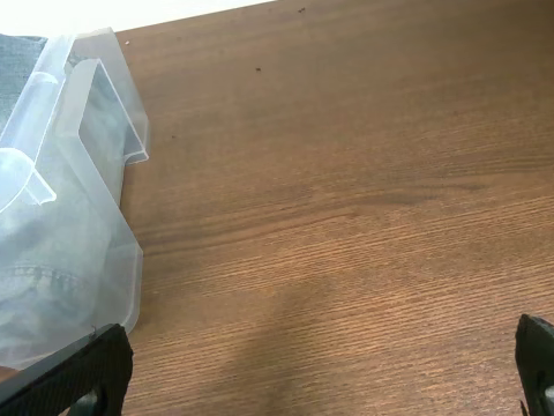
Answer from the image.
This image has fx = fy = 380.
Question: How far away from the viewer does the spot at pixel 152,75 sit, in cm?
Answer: 45.7 centimetres.

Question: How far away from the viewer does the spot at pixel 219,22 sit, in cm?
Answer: 52.7 centimetres.

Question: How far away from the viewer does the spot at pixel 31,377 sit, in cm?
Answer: 7.0 centimetres.

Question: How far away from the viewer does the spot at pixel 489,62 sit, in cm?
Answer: 36.8 centimetres.

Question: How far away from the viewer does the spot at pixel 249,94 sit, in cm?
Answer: 39.8 centimetres.

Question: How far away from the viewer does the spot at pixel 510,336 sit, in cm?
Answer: 19.9 centimetres.

